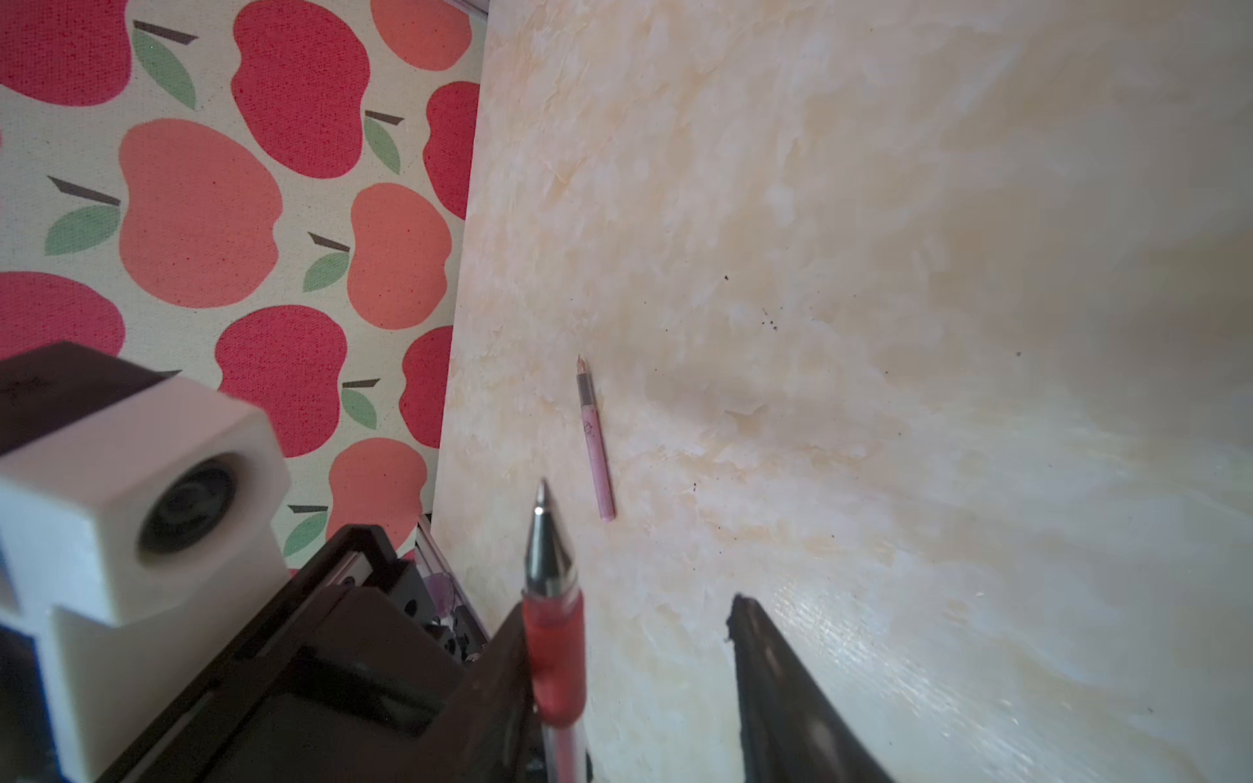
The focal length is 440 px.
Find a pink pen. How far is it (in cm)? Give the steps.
Pixel: (597, 448)
Opposite edges: (579, 357), (609, 520)
Size in pixels = √((609 − 579)² + (520 − 357)²) = 166 px
Real size ≈ 12.3 cm
Depth = focal length × real size ÷ size in pixels = 440 × 12.3 ÷ 166 = 32.6 cm
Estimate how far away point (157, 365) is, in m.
0.490
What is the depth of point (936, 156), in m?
0.178
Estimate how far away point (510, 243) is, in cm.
49.5
